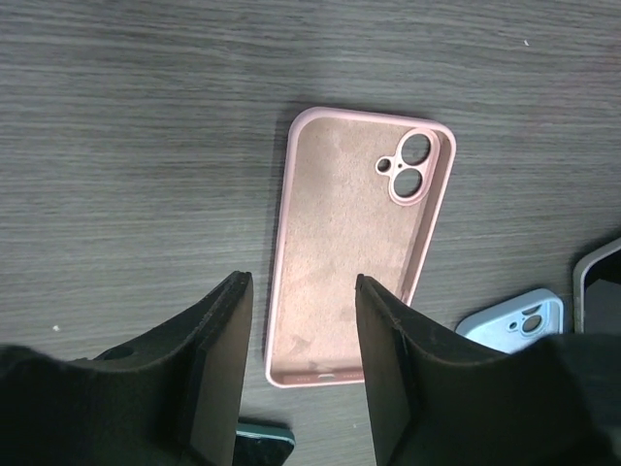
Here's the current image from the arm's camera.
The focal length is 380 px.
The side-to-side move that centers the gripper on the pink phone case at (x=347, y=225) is 2.3 centimeters right.
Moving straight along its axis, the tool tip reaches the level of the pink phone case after 5.1 centimeters.
